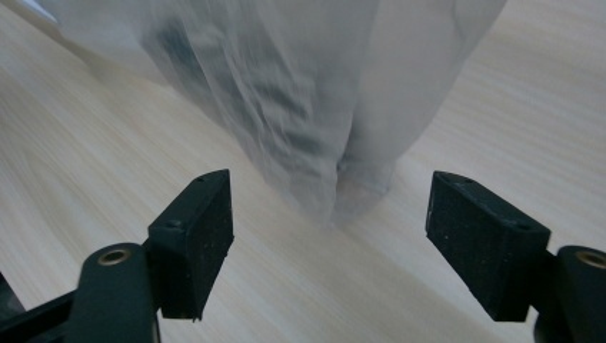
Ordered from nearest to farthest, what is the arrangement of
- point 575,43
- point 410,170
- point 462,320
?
point 462,320
point 410,170
point 575,43

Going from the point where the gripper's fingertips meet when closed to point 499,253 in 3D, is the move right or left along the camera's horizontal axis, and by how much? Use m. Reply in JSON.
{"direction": "right", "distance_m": 0.037}

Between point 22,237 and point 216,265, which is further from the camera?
point 22,237

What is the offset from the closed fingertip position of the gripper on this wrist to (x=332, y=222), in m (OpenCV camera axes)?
(0.013, 0.028, 0.111)

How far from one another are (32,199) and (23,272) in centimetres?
6.4

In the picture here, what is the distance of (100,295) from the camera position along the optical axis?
5.6 cm

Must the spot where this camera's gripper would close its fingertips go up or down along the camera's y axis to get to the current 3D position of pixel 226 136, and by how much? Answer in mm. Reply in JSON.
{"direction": "up", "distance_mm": 39}

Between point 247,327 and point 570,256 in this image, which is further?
point 247,327

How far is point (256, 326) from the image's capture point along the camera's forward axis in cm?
20.0

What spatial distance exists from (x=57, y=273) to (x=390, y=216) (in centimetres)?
25.3

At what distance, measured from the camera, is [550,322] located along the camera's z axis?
6.5 cm

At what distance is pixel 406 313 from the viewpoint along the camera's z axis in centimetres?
19.2

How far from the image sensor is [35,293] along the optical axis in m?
0.229

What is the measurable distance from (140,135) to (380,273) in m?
0.236

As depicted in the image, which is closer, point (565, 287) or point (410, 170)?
point (565, 287)

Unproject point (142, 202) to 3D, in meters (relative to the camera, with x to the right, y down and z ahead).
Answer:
(-0.129, 0.024, 0.250)

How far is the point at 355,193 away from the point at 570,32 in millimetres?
241

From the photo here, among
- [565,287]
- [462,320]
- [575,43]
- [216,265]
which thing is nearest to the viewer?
[565,287]

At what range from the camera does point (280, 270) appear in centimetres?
21.3

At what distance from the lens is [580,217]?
8.00 inches

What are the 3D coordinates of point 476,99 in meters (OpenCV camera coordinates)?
(0.143, -0.060, 0.252)

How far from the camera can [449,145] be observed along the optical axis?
23.8cm

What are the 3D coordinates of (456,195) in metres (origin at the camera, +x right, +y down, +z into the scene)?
(0.044, 0.006, 0.087)

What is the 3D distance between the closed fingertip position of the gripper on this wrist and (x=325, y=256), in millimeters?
113

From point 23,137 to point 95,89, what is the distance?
80 mm

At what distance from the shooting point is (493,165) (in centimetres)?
22.6

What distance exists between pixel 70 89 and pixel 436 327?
39.4 cm
